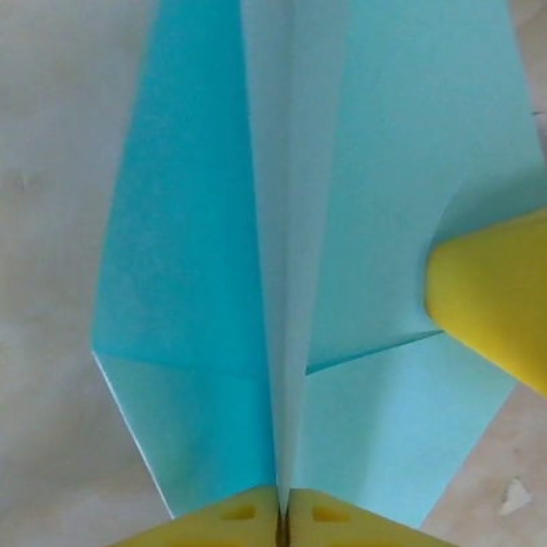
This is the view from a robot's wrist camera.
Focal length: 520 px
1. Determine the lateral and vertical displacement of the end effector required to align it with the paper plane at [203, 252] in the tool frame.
Shift 17 millimeters left and 38 millimeters up.
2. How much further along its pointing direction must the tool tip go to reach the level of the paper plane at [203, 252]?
Roughly 32 millimeters ahead of the tips.
